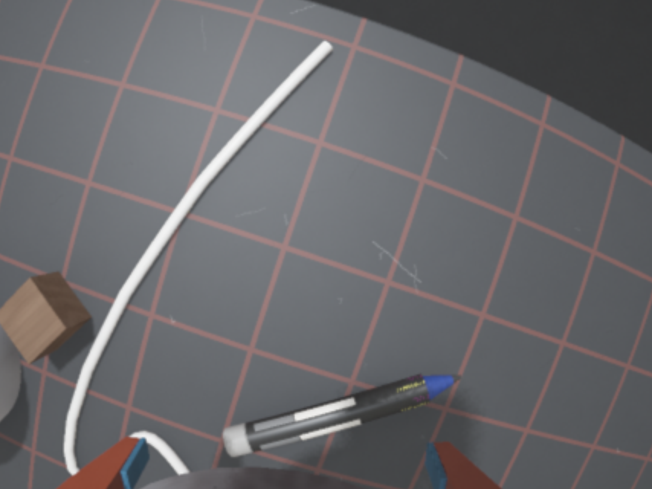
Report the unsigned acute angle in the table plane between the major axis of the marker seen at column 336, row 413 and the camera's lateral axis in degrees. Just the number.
16
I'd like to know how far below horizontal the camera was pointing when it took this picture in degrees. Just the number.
86
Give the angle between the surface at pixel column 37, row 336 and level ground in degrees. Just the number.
0
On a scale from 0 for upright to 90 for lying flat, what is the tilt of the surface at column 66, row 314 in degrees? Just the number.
1
